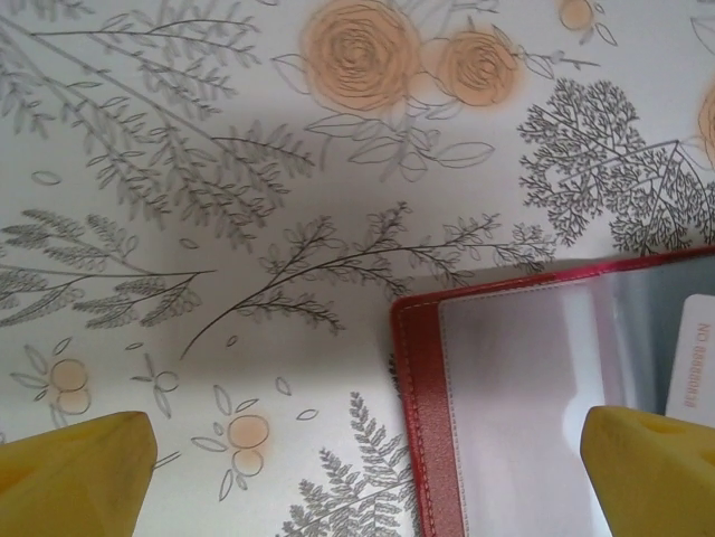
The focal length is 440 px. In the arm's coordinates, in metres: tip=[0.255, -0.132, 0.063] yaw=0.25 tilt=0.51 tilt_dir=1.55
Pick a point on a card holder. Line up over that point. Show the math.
Card holder: at (422, 425)
Going straight down, the gripper lands at: (346, 379)
Error right in the picture: about 0.025 m
Error up in the picture: about -0.016 m
Picture right, in the arm's axes = (cos(yaw), sin(yaw)) = (cos(0.25), sin(0.25)) = (0.969, 0.247)
Picture up, in the arm's axes = (-sin(yaw), cos(yaw)) = (-0.247, 0.969)
Move = error right * picture right + error up * picture up = 0.025 * (0.969, 0.247) + (-0.016) * (-0.247, 0.969) = (0.028, -0.009) m
Target = tip + move = (0.255, -0.132) + (0.028, -0.009) = (0.283, -0.141) m
Length of the move = sqrt(0.028^2 + (-0.009)^2) = 0.029 m
Already lined up (within 0.02 m)? 0.029 >= 0.02, so no
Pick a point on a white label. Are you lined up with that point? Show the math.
White label: at (693, 358)
Going straight down, the gripper lands at: (346, 379)
Error right in the picture: about 0.106 m
Error up in the picture: about 0.007 m
Picture right, in the arm's axes = (cos(yaw), sin(yaw)) = (cos(0.25), sin(0.25)) = (0.969, 0.247)
Picture up, in the arm's axes = (-sin(yaw), cos(yaw)) = (-0.247, 0.969)
Move = error right * picture right + error up * picture up = 0.106 * (0.969, 0.247) + 0.007 * (-0.247, 0.969) = (0.101, 0.033) m
Target = tip + move = (0.255, -0.132) + (0.101, 0.033) = (0.356, -0.099) m
Length of the move = sqrt(0.101^2 + 0.033^2) = 0.106 m
Lined up (within 0.02 m)? 0.106 >= 0.02, so no
